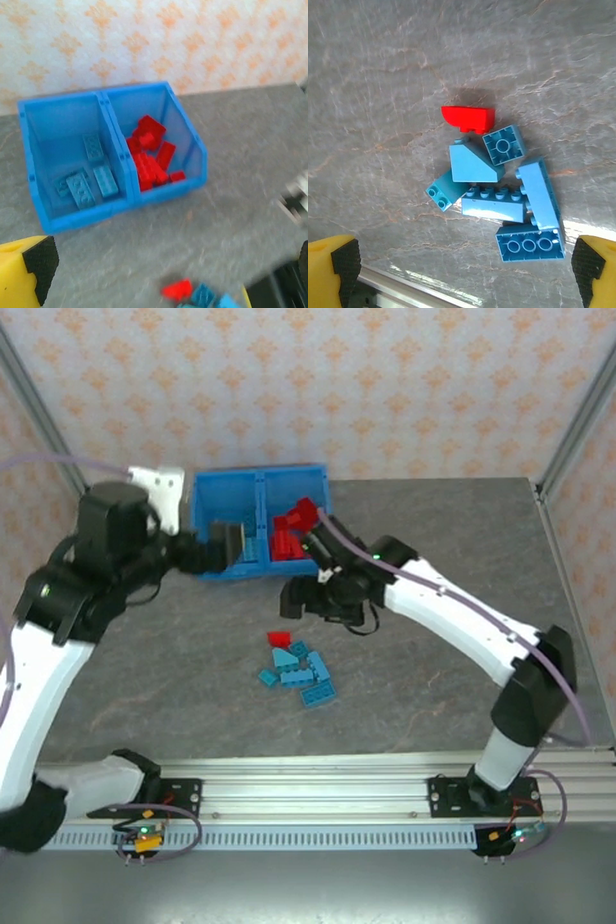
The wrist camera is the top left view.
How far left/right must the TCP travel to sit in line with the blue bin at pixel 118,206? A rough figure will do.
0.11 meters left, approximately.
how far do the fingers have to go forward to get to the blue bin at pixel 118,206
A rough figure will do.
About 0.29 meters.
